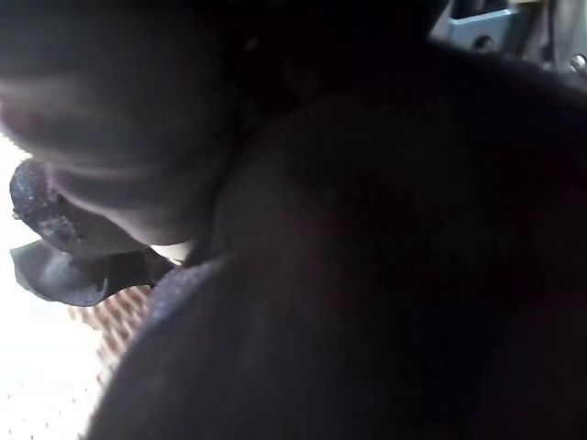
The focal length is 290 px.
Give me the depth of the point at 302,165.
a: 3.5 centimetres
b: 6.6 centimetres
b: 6.6 centimetres

camera to the point at 293,170 distance pls
a: 9.9 centimetres
b: 6.6 centimetres
b: 6.6 centimetres

What distance is the point at 215,375 from the camera at?
a: 3.0 centimetres
b: 5.6 centimetres
b: 5.6 centimetres

Find the real distance, not the image one, between the point at 293,170 and the point at 256,302.
a: 3.1 centimetres
b: 1.7 centimetres
a: 3.1 centimetres

Depth of the point at 337,341 from the viewer?
a: 6.1 centimetres
b: 1.5 centimetres
c: 0.7 centimetres
d: 3.0 centimetres
a: 6.1 centimetres

What is the true 3D distance from the point at 215,375 to the point at 337,341?
a: 2.5 centimetres
b: 5.3 centimetres
c: 11.1 centimetres
d: 1.2 centimetres
a: 2.5 centimetres

